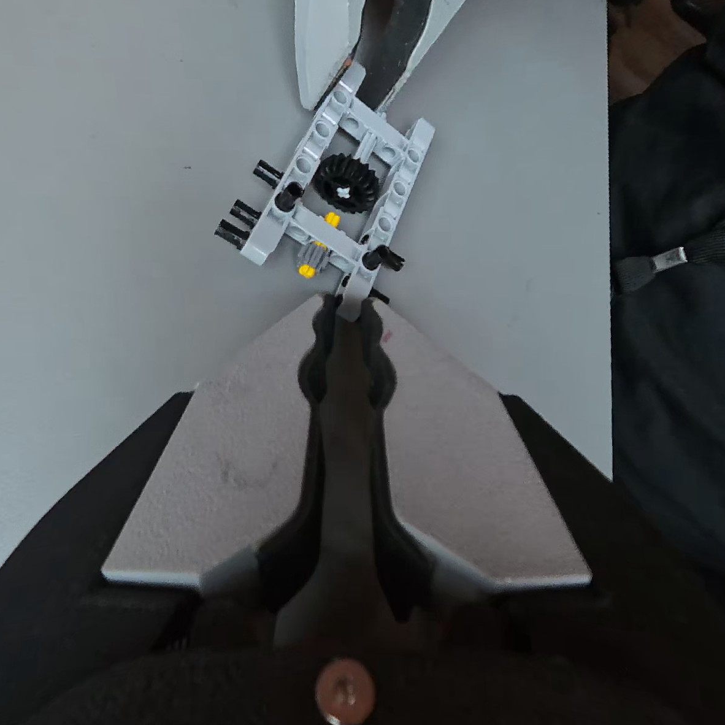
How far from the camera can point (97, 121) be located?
0.14 m

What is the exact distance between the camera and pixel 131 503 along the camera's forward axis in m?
0.07

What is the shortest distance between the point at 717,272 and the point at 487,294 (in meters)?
0.12

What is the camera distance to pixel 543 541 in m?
0.07

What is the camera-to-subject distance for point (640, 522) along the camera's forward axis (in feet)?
0.24

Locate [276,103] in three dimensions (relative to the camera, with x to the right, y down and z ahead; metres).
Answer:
(-0.030, -0.091, 0.169)

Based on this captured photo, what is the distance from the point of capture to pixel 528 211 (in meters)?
0.21

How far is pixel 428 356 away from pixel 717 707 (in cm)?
6.8

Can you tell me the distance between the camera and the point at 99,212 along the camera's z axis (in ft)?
0.44

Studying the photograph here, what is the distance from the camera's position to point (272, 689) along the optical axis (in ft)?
0.17

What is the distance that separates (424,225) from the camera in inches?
7.30

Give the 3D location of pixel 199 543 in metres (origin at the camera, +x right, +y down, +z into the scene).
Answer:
(-0.023, 0.025, 0.068)

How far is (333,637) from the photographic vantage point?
13.7 cm

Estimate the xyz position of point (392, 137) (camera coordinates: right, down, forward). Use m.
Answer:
(0.010, -0.080, 0.171)
